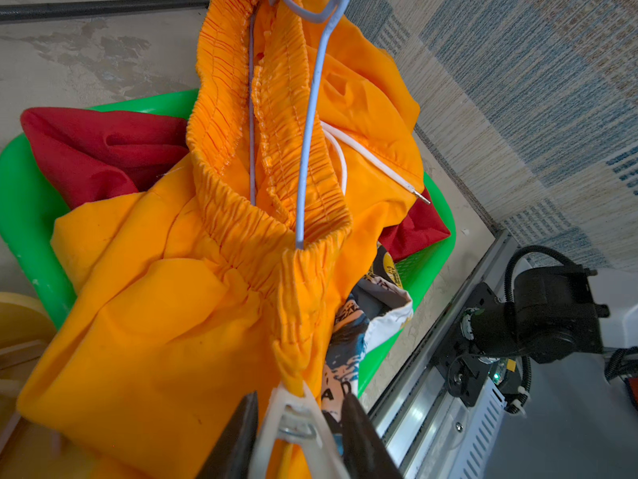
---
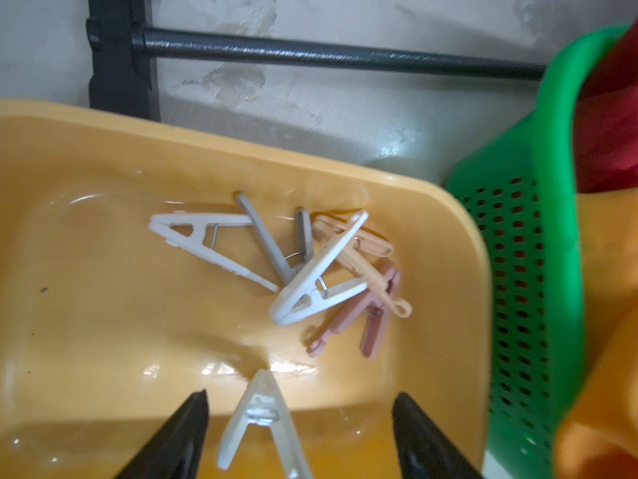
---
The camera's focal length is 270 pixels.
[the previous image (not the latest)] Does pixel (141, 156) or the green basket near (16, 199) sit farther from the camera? pixel (141, 156)
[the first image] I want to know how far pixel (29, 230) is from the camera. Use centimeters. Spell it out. thirteen centimetres
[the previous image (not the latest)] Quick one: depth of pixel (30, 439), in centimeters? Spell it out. sixteen centimetres
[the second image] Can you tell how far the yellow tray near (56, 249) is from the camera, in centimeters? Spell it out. twelve centimetres
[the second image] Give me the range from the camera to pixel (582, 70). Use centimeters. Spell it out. eleven centimetres
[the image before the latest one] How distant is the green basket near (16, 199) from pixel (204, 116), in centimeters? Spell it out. eleven centimetres
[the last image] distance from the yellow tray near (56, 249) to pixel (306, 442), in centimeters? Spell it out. seventeen centimetres
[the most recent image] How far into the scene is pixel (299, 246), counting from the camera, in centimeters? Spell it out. sixteen centimetres
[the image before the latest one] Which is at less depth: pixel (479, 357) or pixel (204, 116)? pixel (204, 116)
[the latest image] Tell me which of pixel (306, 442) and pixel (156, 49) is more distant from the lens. pixel (306, 442)
